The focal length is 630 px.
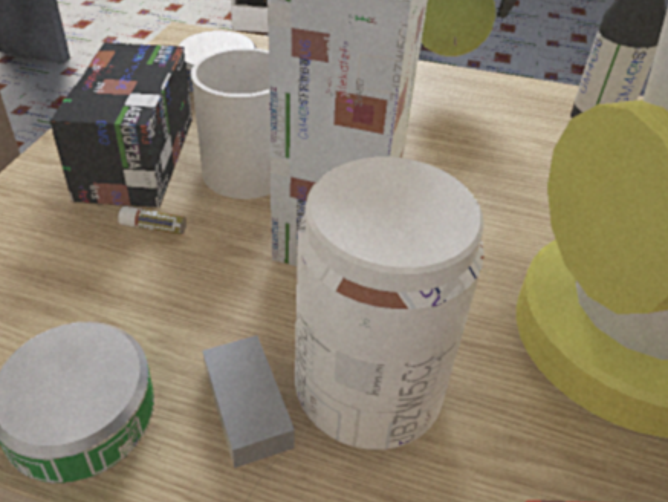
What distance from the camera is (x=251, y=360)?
0.38m

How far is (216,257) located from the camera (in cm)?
46.1

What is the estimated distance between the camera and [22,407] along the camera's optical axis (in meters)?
0.33

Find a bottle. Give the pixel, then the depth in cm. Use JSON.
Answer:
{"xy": [625, 40], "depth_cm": 54.2}

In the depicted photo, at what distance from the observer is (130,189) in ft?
1.59

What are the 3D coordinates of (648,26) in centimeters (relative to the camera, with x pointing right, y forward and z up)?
(26.0, 53.2, 18.7)

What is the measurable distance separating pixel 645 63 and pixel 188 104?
404 millimetres

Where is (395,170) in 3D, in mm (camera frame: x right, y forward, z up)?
(30, 313, 40)

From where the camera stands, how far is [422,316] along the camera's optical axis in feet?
0.92

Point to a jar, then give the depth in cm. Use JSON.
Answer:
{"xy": [382, 297], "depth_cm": 27.6}

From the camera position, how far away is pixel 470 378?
1.317ft

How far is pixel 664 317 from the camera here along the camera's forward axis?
357 mm

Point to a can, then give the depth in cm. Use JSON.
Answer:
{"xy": [71, 401], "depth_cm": 33.2}

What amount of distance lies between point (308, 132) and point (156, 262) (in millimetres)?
159

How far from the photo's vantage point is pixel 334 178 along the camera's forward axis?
1.004 ft
